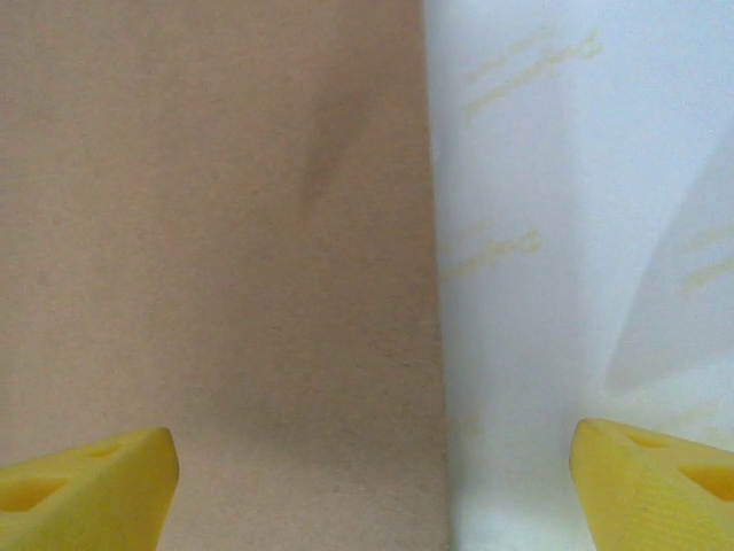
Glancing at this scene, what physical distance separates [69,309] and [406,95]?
0.417 ft

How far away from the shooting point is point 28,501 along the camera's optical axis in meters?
0.072

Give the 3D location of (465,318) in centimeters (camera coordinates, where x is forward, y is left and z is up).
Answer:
(11.0, -2.4, -1.0)

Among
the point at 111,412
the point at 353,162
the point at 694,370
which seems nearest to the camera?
the point at 694,370

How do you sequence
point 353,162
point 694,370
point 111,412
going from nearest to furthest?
point 694,370, point 353,162, point 111,412

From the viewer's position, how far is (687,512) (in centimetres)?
6.2

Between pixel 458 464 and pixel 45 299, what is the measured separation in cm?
14.3

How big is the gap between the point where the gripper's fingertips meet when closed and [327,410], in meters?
0.030

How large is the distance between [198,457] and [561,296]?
11.1cm

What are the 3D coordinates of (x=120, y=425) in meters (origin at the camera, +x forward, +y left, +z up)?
(0.141, 0.079, -0.047)

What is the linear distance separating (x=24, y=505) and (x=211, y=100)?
0.107m

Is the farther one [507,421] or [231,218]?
[231,218]

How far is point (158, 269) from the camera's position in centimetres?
13.6

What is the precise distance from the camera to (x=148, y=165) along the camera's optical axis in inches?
5.40

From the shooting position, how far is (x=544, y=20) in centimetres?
10.4

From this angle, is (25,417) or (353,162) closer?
(353,162)

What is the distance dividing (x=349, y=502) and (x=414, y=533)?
19 millimetres

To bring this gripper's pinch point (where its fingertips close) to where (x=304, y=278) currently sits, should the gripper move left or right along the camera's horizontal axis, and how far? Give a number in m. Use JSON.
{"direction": "left", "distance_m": 0.018}

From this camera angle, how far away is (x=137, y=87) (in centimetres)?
13.8

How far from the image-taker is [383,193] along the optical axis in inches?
4.56

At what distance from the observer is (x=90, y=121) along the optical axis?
0.144 meters

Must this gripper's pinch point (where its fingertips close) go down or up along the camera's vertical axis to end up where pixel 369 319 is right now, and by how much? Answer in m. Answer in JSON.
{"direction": "up", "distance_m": 0.024}

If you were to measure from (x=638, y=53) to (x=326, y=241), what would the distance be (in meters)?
0.085

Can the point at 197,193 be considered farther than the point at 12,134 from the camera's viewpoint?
No

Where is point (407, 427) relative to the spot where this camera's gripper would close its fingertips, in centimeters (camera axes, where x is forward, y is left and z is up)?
(2.1, -0.9, -0.3)

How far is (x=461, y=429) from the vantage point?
0.111m

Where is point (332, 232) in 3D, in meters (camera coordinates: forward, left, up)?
(0.120, 0.010, 0.012)
